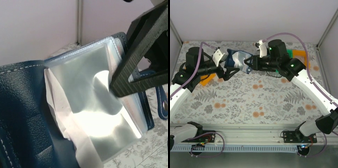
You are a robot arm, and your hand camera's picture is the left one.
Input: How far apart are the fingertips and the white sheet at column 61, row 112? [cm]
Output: ~3.2 cm
